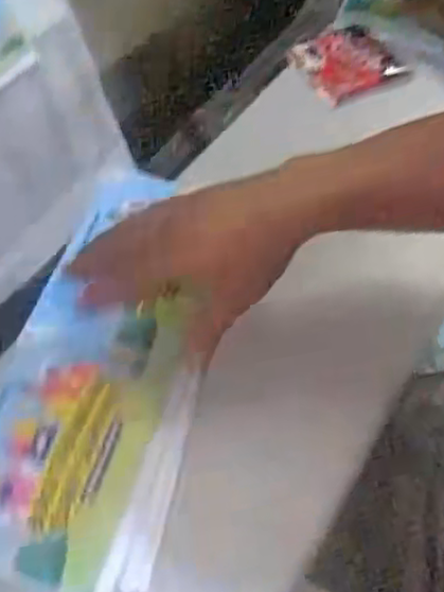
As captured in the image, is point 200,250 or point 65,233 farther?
point 65,233

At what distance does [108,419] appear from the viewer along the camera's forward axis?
1.608 ft

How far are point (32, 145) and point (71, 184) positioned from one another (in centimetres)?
5.9

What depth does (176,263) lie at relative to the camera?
0.525 metres

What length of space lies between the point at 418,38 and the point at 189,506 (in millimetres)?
510

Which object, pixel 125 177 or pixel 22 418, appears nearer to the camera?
pixel 22 418

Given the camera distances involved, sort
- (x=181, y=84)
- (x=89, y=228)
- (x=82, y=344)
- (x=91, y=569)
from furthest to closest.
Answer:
(x=181, y=84)
(x=89, y=228)
(x=82, y=344)
(x=91, y=569)

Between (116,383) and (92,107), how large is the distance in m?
0.285

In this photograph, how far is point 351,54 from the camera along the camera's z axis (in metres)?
0.720

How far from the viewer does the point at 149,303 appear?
523mm

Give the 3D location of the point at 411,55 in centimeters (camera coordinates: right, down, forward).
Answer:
(18.9, -24.0, 72.1)

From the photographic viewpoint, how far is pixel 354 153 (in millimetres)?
503

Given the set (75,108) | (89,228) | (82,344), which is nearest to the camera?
(82,344)

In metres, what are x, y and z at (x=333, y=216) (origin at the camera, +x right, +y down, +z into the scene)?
(0.077, -0.055, 0.511)

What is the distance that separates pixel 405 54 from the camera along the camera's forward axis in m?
0.725

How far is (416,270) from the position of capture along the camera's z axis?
0.619 metres

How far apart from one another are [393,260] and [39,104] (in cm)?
32.2

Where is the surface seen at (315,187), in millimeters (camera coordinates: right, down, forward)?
(64, -75, 507)

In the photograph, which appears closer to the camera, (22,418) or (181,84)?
(22,418)

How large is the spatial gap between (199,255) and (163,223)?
34mm

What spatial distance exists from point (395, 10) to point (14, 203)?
415mm

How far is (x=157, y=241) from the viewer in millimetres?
526

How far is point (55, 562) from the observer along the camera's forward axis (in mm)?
448
